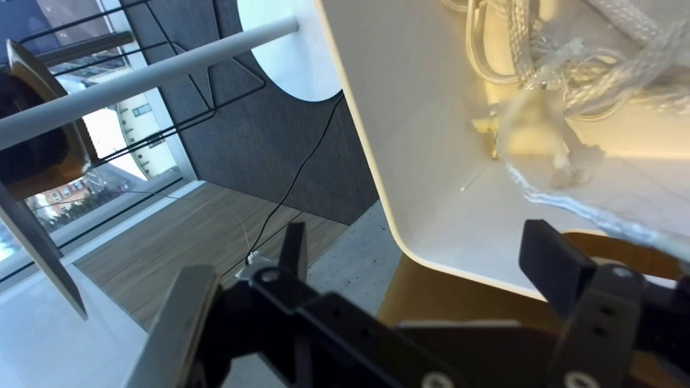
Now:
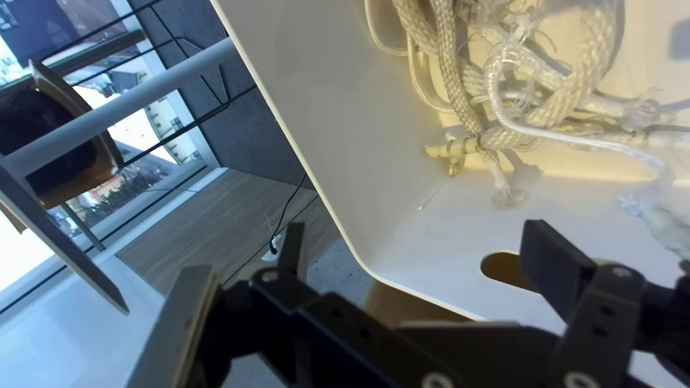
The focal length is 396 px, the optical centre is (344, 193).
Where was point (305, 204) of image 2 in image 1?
[286, 221]
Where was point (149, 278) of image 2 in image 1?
[109, 290]
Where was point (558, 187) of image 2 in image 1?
[627, 167]
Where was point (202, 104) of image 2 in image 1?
[185, 111]
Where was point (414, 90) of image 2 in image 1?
[464, 56]
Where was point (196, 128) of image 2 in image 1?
[176, 136]
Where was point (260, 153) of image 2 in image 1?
[242, 167]
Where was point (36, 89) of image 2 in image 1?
[10, 74]
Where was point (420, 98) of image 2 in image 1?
[468, 67]
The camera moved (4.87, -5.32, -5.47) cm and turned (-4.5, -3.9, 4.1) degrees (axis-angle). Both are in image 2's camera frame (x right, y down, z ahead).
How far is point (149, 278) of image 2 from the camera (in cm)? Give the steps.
In image 1: (109, 290)
Lens distortion: small
Without the rotation = (109, 290) rotated by (4.5, 3.9, -4.1) degrees = (154, 269)
Shift in y = 269 - 278 = -9 px, too small to triangulate
Depth: about 202.0 cm
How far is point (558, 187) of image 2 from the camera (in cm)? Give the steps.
In image 1: (627, 167)
Lens distortion: small
Without the rotation = (627, 167) rotated by (4.5, 3.9, -4.1) degrees = (669, 111)
Shift in x = 669 - 558 = 111 px
Pixels from centre = 669 - 344 = 325 px
Depth = (focal length * move right - pixels from centre * move ahead) / shift = (396 * 4.87 - 325 * (-5.47)) / 111 = (1928.52 - (-1777.75)) / 111 = 3706.27 / 111 = 33.4 cm
